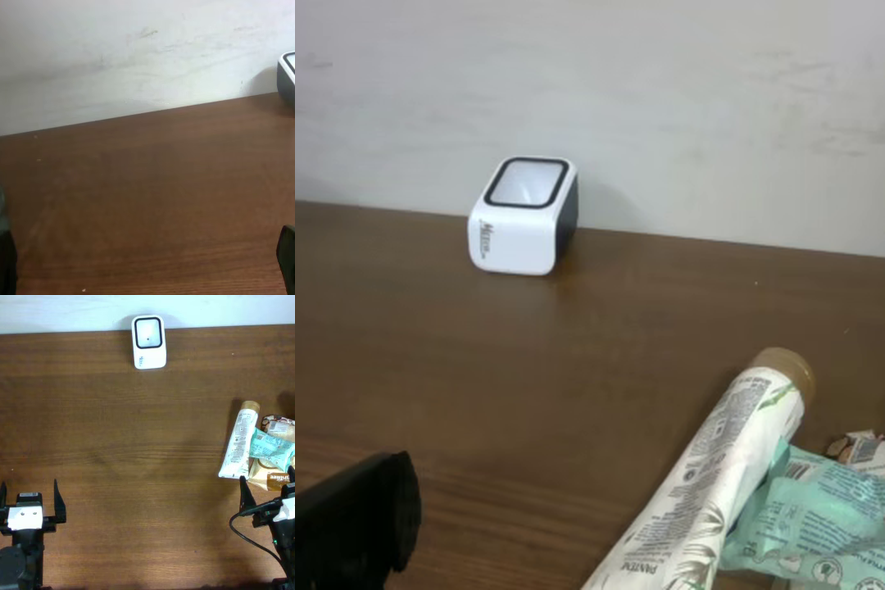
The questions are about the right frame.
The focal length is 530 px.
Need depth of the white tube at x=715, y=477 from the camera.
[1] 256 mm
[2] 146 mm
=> 1
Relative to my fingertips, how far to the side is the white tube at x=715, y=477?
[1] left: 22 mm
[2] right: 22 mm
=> 2
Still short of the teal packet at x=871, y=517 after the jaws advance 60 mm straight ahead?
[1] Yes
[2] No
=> 1
